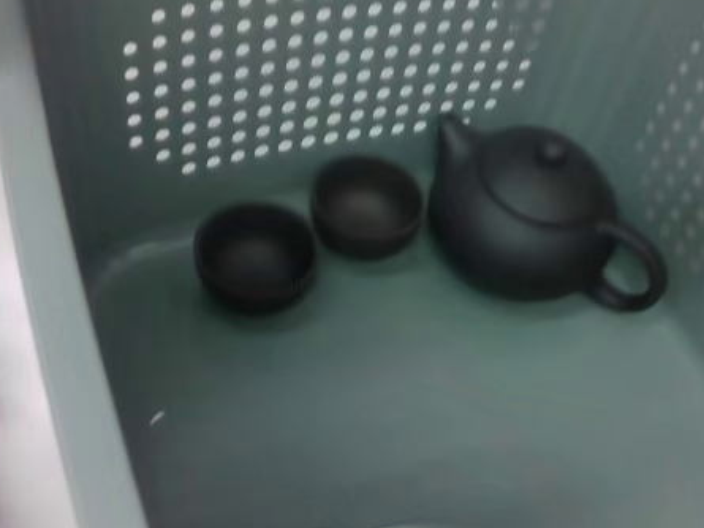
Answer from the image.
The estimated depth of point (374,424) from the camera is 37 centimeters.
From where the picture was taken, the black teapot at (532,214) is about 39 centimeters away.
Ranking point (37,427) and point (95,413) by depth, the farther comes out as point (37,427).
